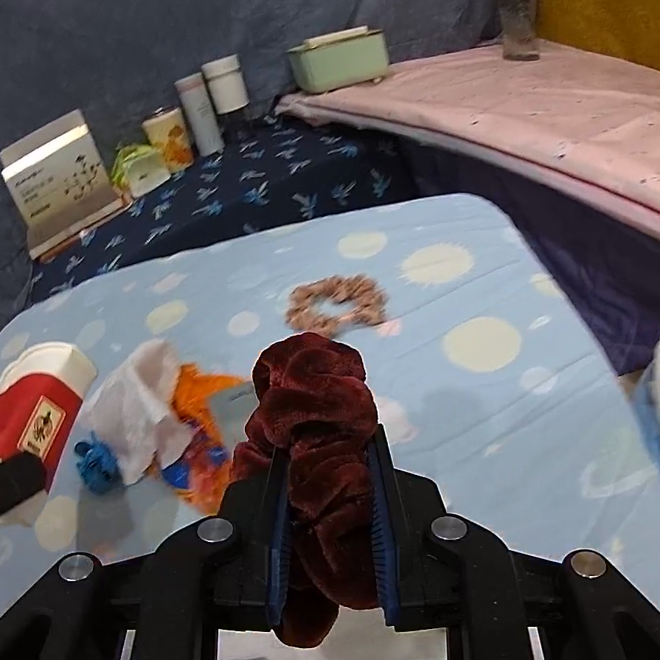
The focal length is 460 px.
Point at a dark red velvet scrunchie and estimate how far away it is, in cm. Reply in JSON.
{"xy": [311, 417], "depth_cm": 11.1}
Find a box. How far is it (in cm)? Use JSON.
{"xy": [60, 178], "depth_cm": 79.9}
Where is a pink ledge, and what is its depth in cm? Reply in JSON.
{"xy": [623, 144], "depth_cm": 43.0}
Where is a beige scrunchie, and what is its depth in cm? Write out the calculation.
Position in the image: (335, 303)
Opposite edges: (284, 317), (386, 294)
Apparent size = √((386 - 284)² + (317 - 294)²) = 105 px
Physical size ≈ 8.1 cm
Depth = focal length × physical size / apparent size = 460 × 8.1 / 105 = 35.5 cm
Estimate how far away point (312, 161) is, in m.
0.75
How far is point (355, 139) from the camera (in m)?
0.79
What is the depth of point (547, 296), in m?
0.32
